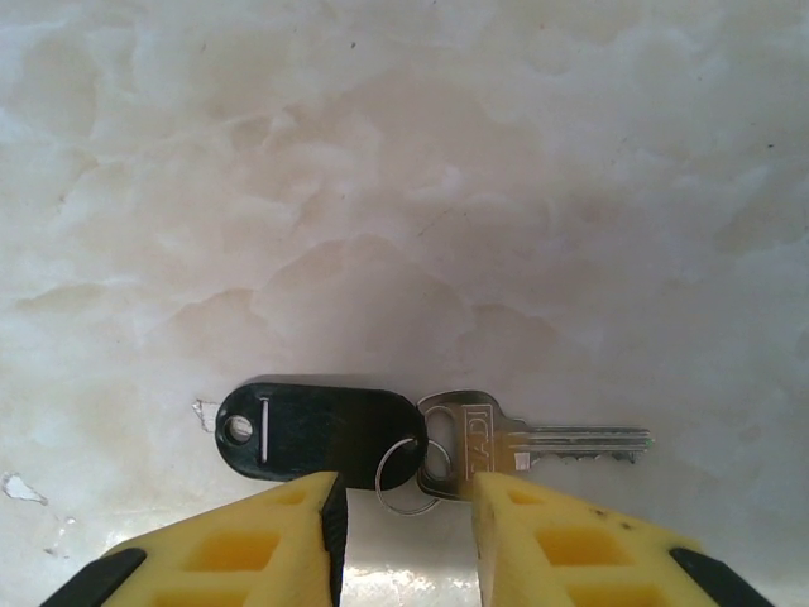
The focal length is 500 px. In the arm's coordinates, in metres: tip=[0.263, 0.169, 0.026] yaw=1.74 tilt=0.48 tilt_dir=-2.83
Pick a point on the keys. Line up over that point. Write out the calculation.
Keys: at (443, 430)
Spot straight below the gripper: (413, 468)
Gap right in the picture ≈ 0.006 m
Gap up in the picture ≈ 0.008 m
Picture right, in the arm's axes = (cos(yaw), sin(yaw)) = (cos(1.74), sin(1.74)) = (-0.168, 0.986)
Picture up, in the arm's axes = (-sin(yaw), cos(yaw)) = (-0.986, -0.168)
Move = gap right · picture right + gap up · picture up = 0.006 · (-0.168, 0.986) + 0.008 · (-0.986, -0.168) = (-0.009, 0.005) m
Goal = tip + move = (0.263, 0.169) + (-0.009, 0.005) = (0.254, 0.174) m
Length of the move = √((-0.009)² + 0.005²) = 0.010 m
Lined up already (within 0.02 m)? 0.010 < 0.02, so yes
